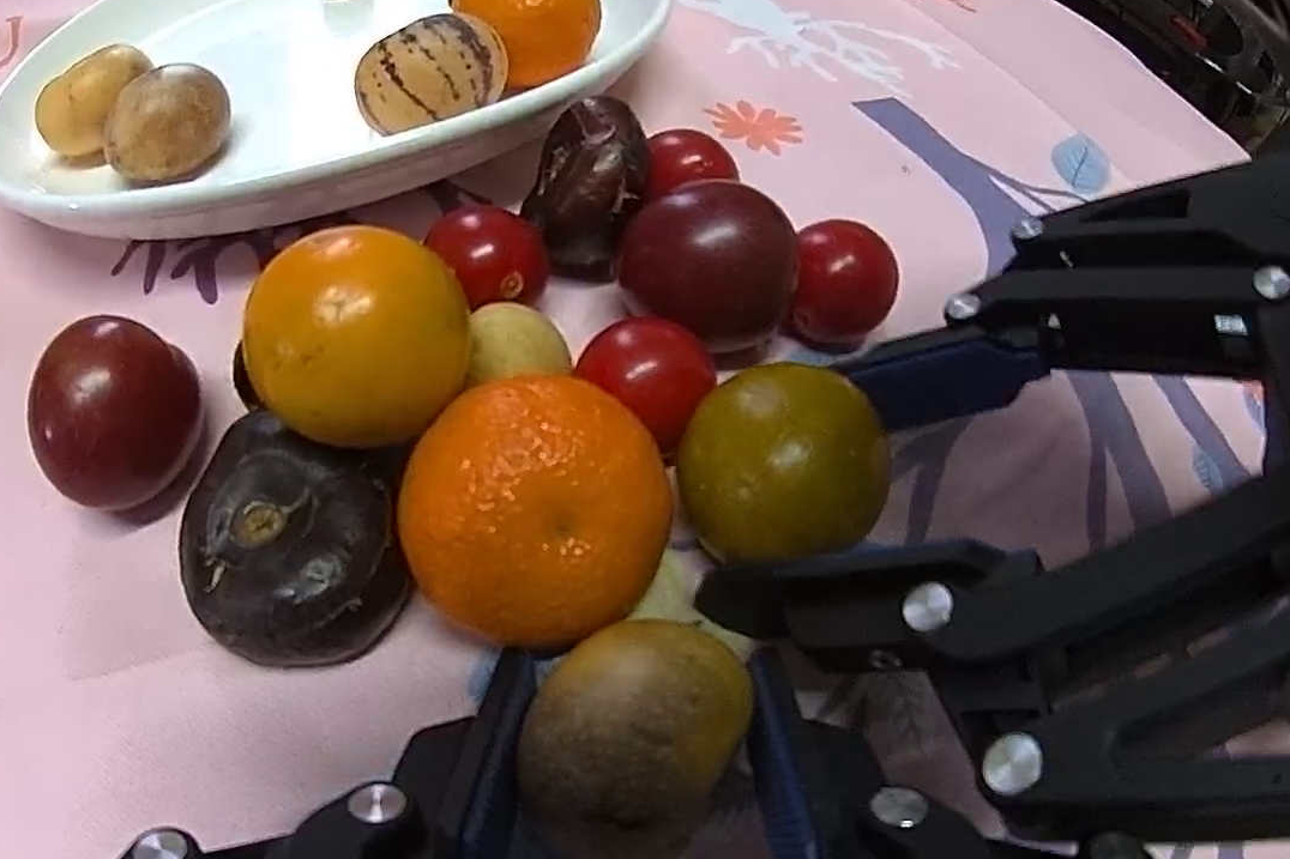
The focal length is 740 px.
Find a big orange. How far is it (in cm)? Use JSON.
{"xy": [534, 500], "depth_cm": 10.5}
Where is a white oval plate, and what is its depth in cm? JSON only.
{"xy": [241, 7], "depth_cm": 24.4}
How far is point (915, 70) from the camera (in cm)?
26.8
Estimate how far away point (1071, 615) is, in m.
0.077
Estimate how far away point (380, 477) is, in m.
0.123
